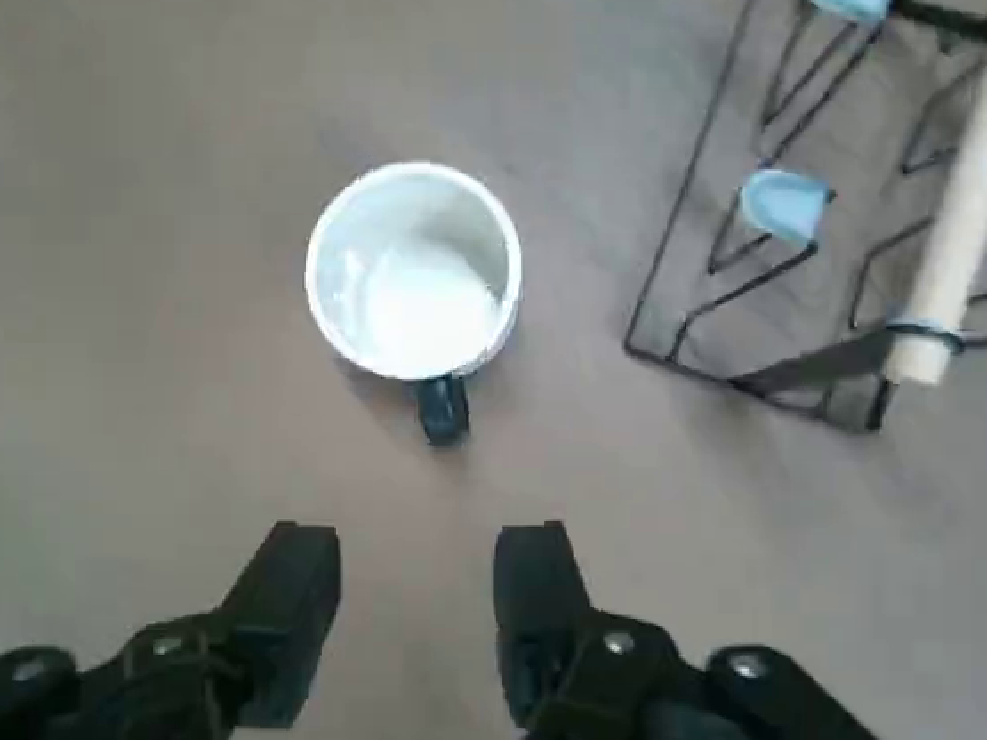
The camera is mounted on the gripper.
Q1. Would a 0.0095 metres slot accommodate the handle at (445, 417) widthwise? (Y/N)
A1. N

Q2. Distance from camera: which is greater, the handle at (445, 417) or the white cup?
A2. white cup

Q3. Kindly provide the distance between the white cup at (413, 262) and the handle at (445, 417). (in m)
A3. 0.107

